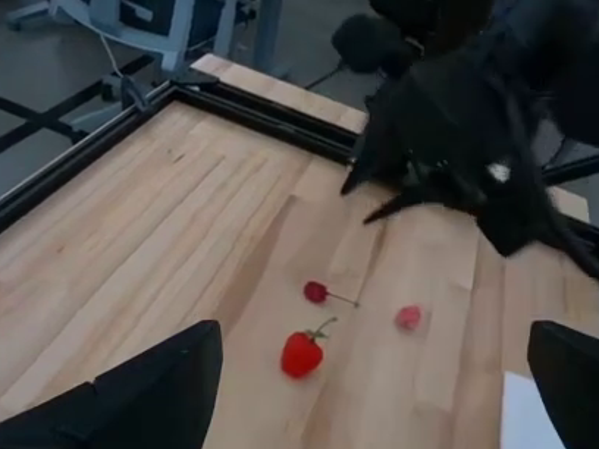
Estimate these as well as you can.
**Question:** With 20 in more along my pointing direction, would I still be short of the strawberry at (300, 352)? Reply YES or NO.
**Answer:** NO.

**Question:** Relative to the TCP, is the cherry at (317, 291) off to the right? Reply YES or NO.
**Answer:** NO.

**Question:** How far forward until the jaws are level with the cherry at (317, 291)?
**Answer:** About 0.417 m.

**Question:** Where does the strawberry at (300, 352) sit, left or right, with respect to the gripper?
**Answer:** Left.

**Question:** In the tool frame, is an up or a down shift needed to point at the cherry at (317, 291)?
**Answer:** Down.

